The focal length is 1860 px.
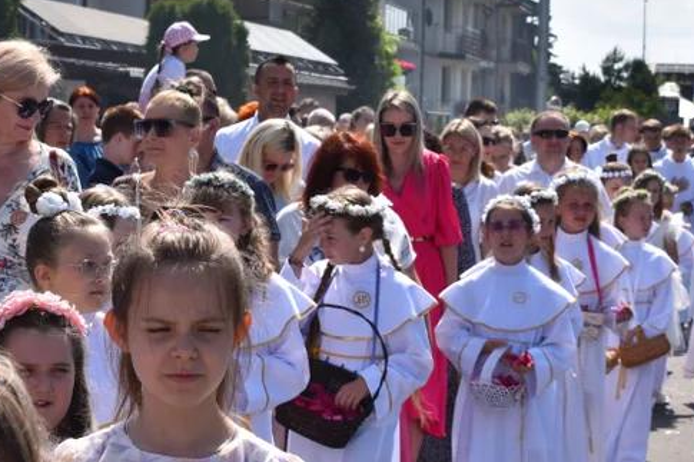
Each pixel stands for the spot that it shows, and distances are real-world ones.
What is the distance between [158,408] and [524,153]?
819 inches

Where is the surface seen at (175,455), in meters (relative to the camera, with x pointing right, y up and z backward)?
(-0.35, -0.46, -3.77)

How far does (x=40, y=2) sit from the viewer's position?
29.2 meters

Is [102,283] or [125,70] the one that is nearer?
[102,283]

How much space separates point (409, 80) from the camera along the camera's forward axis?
223 feet

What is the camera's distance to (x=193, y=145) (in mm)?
7649

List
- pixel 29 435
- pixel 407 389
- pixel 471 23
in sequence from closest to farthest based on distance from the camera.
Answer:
1. pixel 29 435
2. pixel 407 389
3. pixel 471 23

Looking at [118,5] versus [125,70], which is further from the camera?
[118,5]

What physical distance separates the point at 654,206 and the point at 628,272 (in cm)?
309

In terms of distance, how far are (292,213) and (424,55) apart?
59.1 metres

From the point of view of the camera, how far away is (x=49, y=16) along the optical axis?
93.0ft

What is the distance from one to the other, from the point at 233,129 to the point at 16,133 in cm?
576

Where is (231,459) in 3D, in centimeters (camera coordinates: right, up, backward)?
(-23, -46, -373)

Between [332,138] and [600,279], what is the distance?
2.93 m

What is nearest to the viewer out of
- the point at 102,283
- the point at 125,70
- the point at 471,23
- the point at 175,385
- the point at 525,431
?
the point at 175,385

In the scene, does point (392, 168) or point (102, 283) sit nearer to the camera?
point (102, 283)

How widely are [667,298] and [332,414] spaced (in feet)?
20.1

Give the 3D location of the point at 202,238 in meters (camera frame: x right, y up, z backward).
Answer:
(-0.31, -0.02, -3.95)

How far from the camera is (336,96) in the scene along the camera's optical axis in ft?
144

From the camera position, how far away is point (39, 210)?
5505 millimetres

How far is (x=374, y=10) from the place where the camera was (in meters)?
44.5

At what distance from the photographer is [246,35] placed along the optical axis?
101 feet

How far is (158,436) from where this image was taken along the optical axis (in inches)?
150
